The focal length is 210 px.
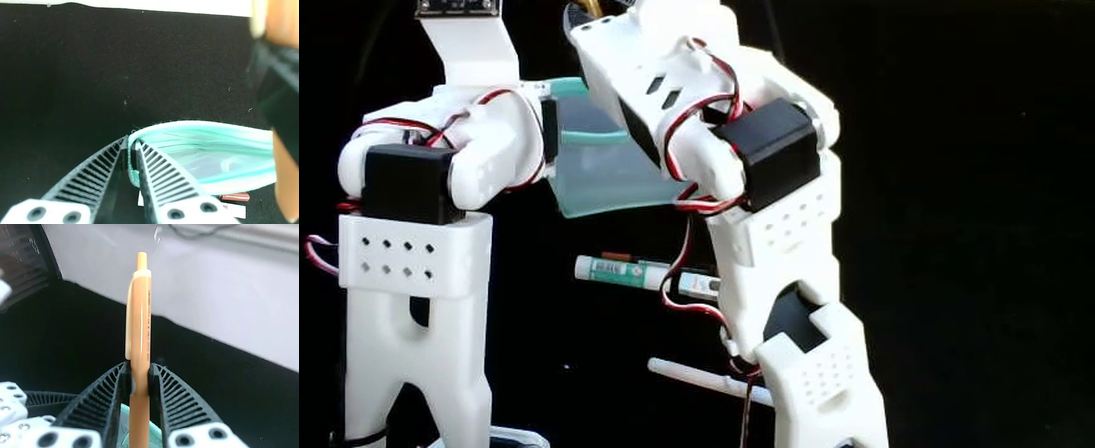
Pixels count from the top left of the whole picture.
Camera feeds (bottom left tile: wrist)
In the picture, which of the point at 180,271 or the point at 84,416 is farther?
the point at 180,271

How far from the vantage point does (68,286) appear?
62.0 centimetres

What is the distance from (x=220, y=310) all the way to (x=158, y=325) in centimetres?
18.5

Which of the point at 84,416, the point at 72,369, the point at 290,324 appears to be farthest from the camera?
the point at 72,369

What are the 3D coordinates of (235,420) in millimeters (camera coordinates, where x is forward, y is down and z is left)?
(380, 155, -156)

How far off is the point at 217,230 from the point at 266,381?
30.5cm

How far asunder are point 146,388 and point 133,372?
0.013 m

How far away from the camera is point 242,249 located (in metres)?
0.321

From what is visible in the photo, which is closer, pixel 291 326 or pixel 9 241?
pixel 291 326

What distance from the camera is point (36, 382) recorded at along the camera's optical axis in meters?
0.455

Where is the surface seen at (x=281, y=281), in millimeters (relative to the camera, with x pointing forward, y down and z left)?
(327, -80, -204)

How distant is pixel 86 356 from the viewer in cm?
49.3

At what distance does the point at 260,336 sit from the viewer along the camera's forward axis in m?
0.415

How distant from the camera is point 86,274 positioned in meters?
0.546

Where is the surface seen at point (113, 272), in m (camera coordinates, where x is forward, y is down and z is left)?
(0.494, -0.141, 0.081)

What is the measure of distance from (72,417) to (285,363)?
1.509ft

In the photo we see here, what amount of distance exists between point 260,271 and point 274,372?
0.733 ft

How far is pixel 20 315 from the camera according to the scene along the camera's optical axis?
571mm

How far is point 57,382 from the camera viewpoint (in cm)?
45.4

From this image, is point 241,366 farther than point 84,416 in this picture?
Yes

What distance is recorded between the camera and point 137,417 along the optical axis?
0.131 meters

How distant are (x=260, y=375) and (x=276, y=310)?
0.145m

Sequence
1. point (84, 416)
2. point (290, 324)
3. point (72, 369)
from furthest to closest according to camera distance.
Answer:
point (72, 369), point (290, 324), point (84, 416)
